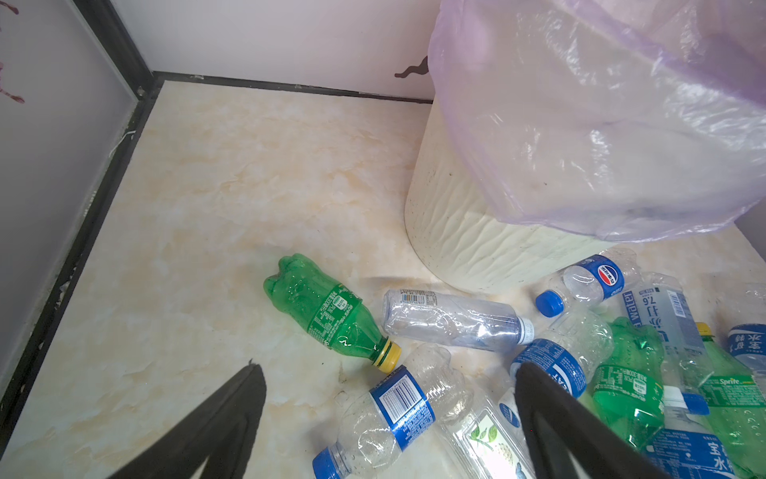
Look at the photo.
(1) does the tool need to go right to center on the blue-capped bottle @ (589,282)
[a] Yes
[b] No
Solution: a
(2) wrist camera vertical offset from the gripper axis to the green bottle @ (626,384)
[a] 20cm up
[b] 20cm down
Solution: b
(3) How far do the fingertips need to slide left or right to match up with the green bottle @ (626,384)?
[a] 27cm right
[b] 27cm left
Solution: a
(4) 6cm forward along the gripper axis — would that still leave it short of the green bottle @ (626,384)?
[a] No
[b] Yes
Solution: b
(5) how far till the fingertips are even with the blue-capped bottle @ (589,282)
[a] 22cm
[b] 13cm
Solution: a
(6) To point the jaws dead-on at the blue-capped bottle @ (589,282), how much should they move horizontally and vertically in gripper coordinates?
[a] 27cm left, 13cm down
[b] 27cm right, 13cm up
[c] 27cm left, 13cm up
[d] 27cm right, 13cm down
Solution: d
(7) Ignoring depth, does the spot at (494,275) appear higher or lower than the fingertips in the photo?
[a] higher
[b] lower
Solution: a
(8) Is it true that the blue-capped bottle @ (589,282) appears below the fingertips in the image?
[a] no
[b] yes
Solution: a
